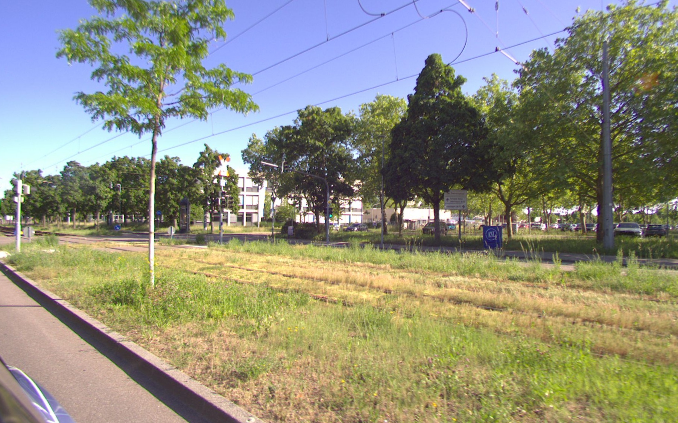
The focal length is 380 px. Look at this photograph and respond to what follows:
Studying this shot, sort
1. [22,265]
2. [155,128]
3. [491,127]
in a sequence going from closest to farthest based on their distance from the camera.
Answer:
[155,128], [22,265], [491,127]

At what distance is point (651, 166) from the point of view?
21579mm

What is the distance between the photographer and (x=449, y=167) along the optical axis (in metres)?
25.3

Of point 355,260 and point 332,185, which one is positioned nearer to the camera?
point 355,260

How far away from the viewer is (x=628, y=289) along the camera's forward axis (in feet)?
25.8

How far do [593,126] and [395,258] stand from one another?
21.2 meters

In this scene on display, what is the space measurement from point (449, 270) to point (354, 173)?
28.4m

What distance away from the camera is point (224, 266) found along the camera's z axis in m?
11.5

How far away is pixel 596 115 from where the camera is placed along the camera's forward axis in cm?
2375

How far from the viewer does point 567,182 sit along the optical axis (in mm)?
24019

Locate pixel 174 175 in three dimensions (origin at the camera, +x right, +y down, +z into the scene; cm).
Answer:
(-2695, -568, 6171)

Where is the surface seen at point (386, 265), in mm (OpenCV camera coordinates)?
(1549, 1688, 12116)

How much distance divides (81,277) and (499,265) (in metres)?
10.7

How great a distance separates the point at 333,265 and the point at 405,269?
2271 mm

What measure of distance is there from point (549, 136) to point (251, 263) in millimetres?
21897

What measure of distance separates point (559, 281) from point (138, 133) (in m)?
9.82

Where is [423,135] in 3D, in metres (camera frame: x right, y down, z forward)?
(6.05, -5.26, 26.81)

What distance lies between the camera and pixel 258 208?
7267cm

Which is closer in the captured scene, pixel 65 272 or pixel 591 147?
pixel 65 272

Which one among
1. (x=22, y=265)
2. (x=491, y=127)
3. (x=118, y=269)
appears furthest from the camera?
(x=491, y=127)

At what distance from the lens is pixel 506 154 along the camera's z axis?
72.5 feet

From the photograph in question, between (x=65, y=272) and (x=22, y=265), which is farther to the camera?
(x=22, y=265)

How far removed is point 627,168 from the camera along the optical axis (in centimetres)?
2379
